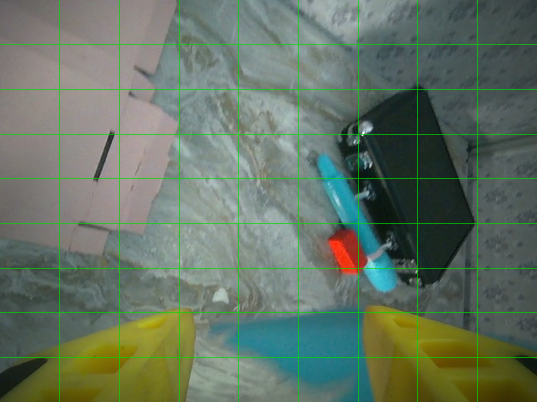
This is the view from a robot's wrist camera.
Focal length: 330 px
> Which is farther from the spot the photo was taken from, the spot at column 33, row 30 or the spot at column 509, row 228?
the spot at column 509, row 228
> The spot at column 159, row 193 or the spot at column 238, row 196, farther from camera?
the spot at column 238, row 196
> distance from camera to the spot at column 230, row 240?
0.399 meters
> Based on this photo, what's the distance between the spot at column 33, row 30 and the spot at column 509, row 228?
0.914 meters
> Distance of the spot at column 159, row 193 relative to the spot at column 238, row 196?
0.097 meters
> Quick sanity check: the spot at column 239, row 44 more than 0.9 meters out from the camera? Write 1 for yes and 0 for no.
0
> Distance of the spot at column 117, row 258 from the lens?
0.325 meters
